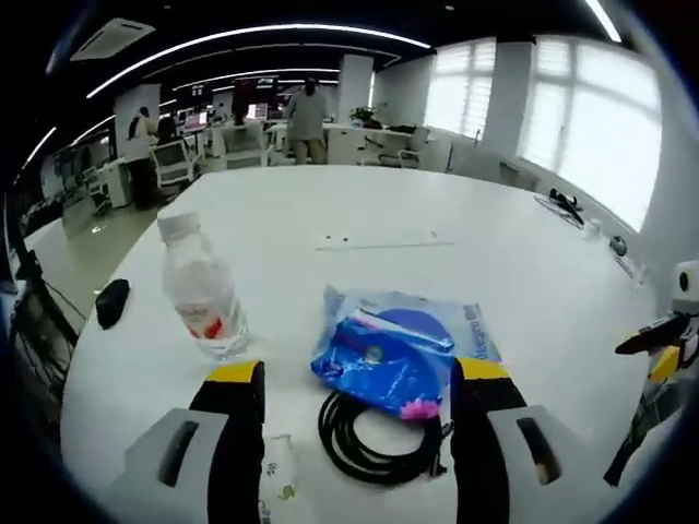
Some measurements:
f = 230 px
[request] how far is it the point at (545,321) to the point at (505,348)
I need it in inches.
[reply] Close to 5.3 inches.
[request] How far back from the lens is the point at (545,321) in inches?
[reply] Around 11.7 inches.
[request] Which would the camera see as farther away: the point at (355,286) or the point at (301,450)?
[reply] The point at (355,286) is the more distant one.
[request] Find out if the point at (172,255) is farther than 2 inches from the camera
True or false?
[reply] True.
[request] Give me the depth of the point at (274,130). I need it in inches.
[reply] I'd estimate 98.2 inches.
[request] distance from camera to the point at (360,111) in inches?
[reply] Close to 120.9 inches.
